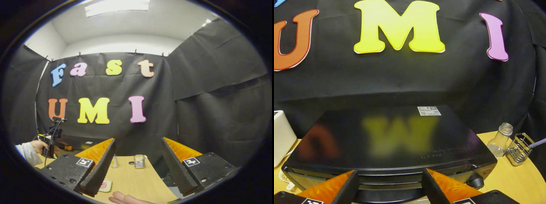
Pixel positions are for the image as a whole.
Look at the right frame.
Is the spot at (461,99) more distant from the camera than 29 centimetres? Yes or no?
yes
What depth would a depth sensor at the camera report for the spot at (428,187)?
10.9 centimetres
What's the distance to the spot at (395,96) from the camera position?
49.7 centimetres
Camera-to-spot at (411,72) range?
48.3 centimetres
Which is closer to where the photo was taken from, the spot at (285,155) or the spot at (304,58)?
the spot at (285,155)
